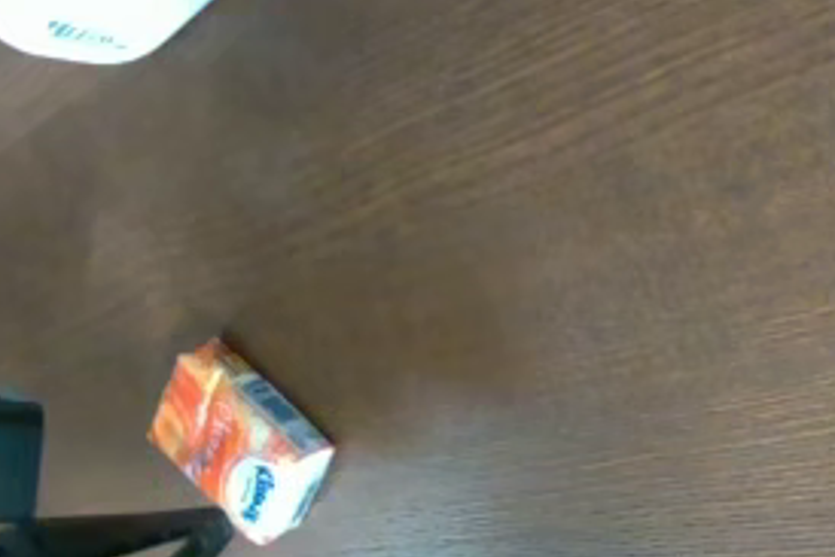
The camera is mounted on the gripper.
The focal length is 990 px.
> Please, the length of the orange-and-white box (centimetres)?
8.0 centimeters
> How far into the scene is the orange-and-white box, counting from the camera (centimetres)?
40.3 centimeters
